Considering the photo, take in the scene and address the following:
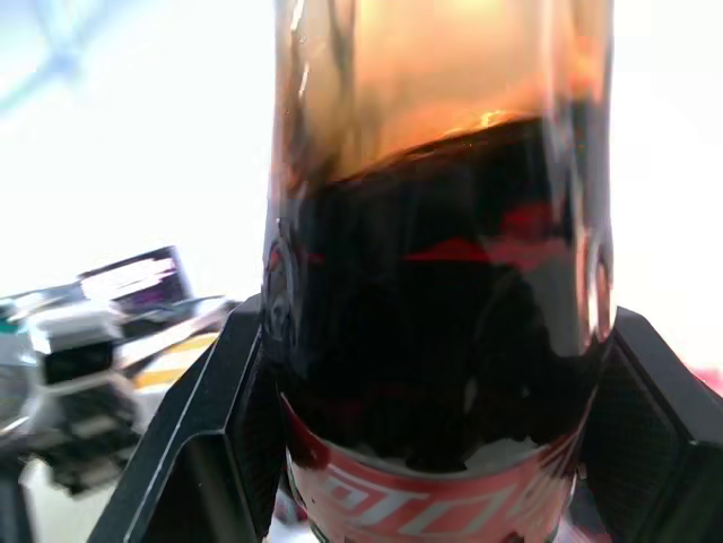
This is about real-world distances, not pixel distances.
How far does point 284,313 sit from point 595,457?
54 millimetres

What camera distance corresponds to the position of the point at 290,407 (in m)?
0.064

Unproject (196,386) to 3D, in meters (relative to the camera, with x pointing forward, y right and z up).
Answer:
(0.063, -0.023, -0.016)

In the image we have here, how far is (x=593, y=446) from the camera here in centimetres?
7.1

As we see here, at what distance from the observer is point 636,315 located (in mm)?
73

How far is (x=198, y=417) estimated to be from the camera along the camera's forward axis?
0.059m

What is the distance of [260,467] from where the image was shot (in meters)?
0.066

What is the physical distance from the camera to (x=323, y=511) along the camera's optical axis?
2.62 inches

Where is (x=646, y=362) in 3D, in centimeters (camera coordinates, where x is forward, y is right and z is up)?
(6.4, 4.2, -1.3)

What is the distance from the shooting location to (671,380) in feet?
0.201

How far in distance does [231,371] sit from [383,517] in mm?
29

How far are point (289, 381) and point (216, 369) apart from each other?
1.2cm

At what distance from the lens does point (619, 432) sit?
66 mm

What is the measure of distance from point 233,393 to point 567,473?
0.050 metres

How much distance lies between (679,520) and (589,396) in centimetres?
1.8

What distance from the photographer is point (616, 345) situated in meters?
0.067

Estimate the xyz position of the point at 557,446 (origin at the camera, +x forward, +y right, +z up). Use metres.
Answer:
(0.061, 0.028, -0.024)
